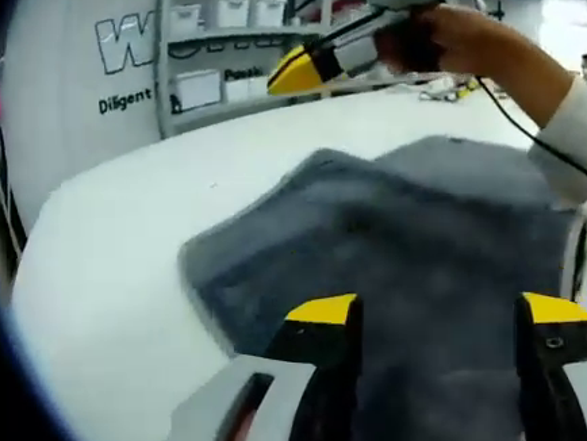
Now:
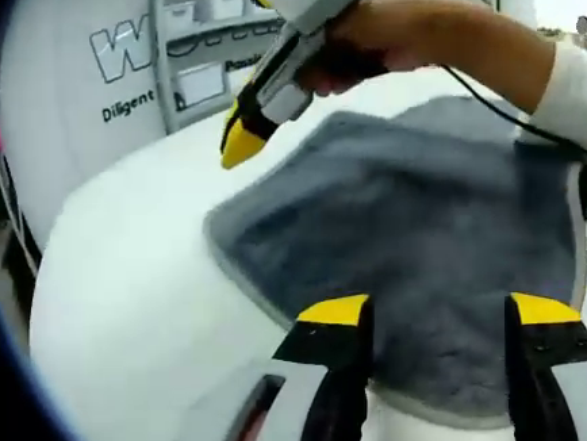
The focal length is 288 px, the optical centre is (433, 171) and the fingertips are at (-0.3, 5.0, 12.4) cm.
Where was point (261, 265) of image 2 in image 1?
[234, 314]
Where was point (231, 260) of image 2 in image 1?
[204, 302]
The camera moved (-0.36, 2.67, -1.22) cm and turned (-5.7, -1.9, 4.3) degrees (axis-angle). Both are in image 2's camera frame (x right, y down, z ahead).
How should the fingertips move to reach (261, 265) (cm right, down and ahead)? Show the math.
In image 1: (234, 314)
Lens distortion: too large to triangulate
Depth by eye ≈ 17.7 cm
Right of the camera ≈ -12.7 cm
Down from the camera ≈ 7.0 cm
From the fingertips = (right, down, depth) - fingertips = (-12.7, 7.0, 17.7) - (-0.3, 5.0, 12.4) = (-12.4, 2.0, 5.3) cm
Between the fingers? no
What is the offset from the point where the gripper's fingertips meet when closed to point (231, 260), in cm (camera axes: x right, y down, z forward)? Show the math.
In image 1: (204, 302)
Lens distortion: too large to triangulate
Depth by eye ≈ 18.0 cm
Right of the camera ≈ -16.1 cm
Down from the camera ≈ 7.1 cm
From the fingertips = (right, down, depth) - fingertips = (-16.1, 7.1, 18.0) - (-0.3, 5.0, 12.4) = (-15.8, 2.1, 5.6) cm
Between the fingers? no
